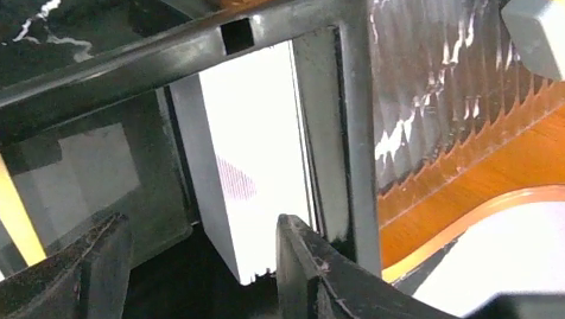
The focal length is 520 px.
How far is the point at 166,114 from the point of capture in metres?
0.188

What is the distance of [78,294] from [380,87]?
0.180 metres

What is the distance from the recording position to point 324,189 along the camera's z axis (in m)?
0.167

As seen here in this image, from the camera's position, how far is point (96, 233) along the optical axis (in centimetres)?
12.1

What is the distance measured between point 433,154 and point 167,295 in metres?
0.161

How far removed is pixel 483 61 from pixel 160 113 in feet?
0.548

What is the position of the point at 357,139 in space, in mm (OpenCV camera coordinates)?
(20, -6, 145)

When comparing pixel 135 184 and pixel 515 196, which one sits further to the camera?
pixel 515 196

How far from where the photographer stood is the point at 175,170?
20.1 cm

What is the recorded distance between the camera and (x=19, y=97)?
0.303ft

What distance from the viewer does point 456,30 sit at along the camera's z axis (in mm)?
248

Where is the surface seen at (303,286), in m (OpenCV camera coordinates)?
(0.004, 0.024, 0.098)

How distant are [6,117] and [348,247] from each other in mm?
113

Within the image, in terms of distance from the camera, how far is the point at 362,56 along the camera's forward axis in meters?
0.132

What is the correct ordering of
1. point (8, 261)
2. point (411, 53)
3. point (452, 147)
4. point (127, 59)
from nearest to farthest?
point (127, 59), point (8, 261), point (411, 53), point (452, 147)

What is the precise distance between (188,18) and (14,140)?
1.92 inches

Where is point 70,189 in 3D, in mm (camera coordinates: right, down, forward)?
(-79, 11, 184)

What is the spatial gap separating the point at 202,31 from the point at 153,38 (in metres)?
0.010

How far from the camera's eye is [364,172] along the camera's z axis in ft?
0.503

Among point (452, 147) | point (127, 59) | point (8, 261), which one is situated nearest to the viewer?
point (127, 59)

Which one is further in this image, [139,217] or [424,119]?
[424,119]

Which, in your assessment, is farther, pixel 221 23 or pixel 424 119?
pixel 424 119

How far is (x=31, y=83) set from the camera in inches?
3.72
